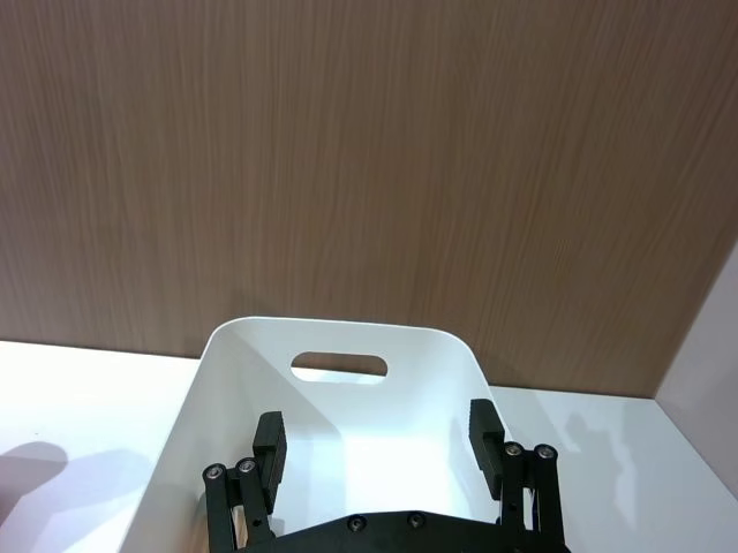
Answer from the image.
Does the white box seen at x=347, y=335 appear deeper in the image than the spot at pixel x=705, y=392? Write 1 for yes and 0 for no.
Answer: 0
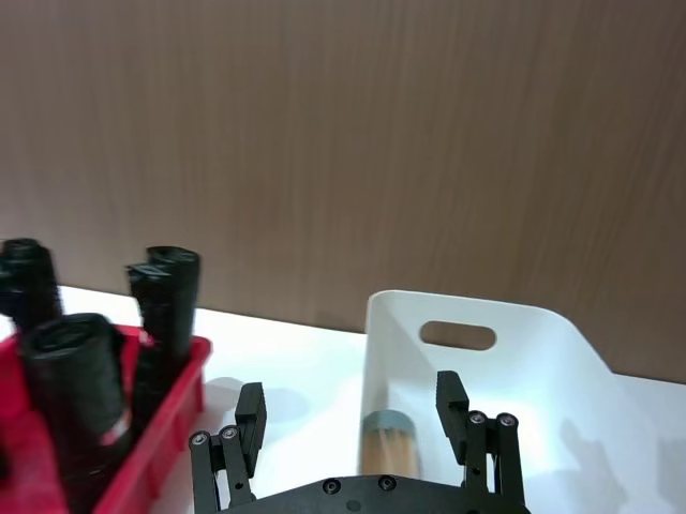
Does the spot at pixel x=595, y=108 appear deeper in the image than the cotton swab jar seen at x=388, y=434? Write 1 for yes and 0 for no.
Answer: 1
